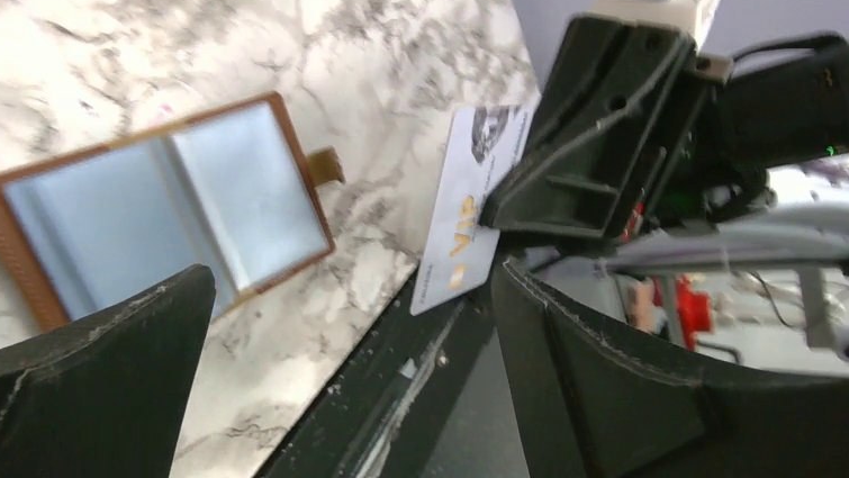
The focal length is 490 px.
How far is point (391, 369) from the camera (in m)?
0.372
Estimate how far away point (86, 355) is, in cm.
8.2
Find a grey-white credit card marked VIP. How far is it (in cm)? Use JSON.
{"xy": [487, 128], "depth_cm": 18.1}
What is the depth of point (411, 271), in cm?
40.7
